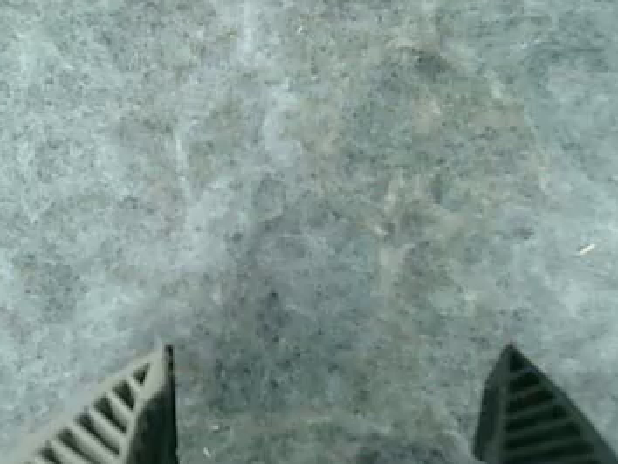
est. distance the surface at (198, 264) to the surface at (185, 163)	0.8 inches
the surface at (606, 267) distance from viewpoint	5.7 inches
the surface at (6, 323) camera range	5.6 inches
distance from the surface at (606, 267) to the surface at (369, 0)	2.6 inches
